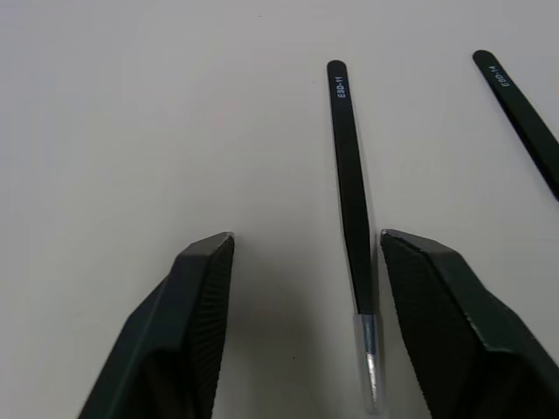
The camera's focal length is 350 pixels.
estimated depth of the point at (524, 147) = 11.6 centimetres.
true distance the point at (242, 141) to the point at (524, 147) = 9.6 centimetres.
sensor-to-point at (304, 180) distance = 10.9 centimetres.
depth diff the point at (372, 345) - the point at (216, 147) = -3.0 centimetres.
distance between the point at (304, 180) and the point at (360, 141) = 2.5 centimetres.
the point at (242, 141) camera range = 11.7 centimetres.
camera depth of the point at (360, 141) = 11.7 centimetres.
